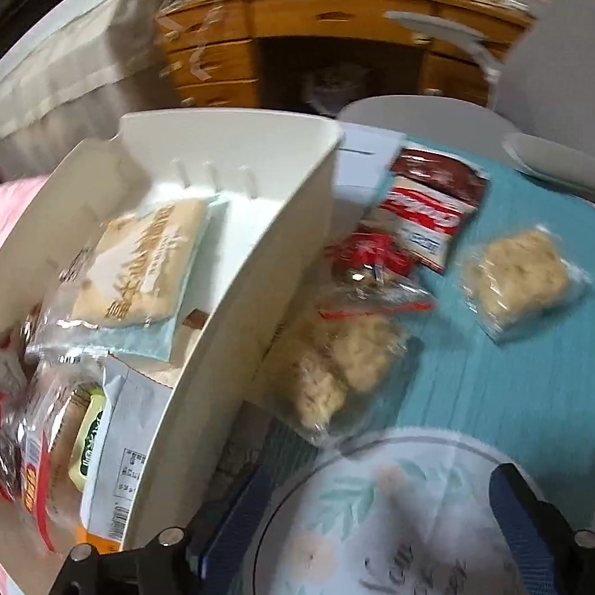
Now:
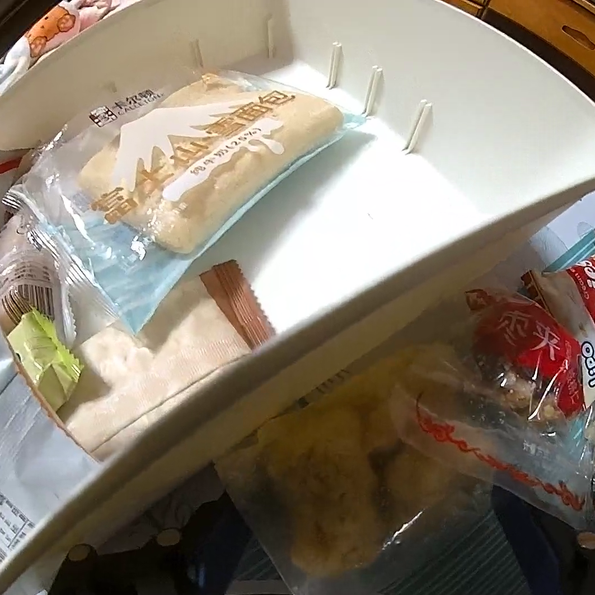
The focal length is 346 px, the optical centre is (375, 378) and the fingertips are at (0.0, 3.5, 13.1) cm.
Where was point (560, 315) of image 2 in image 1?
[383, 231]
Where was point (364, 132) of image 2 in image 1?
[222, 203]
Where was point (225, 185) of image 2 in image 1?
[170, 271]
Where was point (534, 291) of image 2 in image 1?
[362, 229]
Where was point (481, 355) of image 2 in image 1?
[337, 274]
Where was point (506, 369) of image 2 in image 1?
[352, 272]
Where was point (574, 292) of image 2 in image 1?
[389, 214]
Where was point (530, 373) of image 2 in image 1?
[363, 266]
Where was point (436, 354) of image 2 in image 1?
[316, 286]
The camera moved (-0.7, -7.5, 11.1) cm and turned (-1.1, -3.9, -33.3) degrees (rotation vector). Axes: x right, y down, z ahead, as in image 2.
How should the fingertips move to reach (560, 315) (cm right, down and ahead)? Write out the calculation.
Match in image 1: (383, 231)
Lens distortion: too large to triangulate
Depth ≈ 12.2 cm
Right of the camera ≈ 7.4 cm
Down from the camera ≈ -2.5 cm
From the fingertips = (right, down, depth) - fingertips = (7.4, -2.5, 12.2) - (0.0, 3.5, 13.1) = (7.4, -6.0, -0.9) cm
If I closed now, would that point be between the fingertips? no
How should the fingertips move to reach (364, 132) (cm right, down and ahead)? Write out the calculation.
Match in image 1: (222, 203)
Lens distortion: too large to triangulate
Depth ≈ 13.7 cm
Right of the camera ≈ -0.5 cm
Down from the camera ≈ -12.0 cm
From the fingertips = (right, down, depth) - fingertips = (-0.5, -12.0, 13.7) - (0.0, 3.5, 13.1) = (-0.5, -15.5, 0.6) cm
If I closed now, would that point be between the fingertips? no
